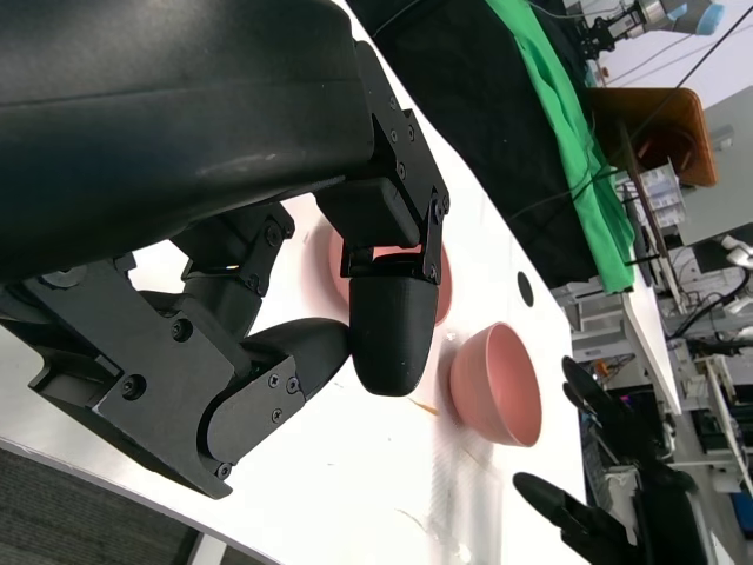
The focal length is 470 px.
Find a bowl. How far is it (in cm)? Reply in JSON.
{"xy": [498, 361], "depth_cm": 49.6}
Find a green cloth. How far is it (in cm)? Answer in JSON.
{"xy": [607, 230], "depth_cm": 98.2}
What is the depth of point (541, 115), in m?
0.833
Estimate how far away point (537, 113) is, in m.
0.830
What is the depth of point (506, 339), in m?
0.483
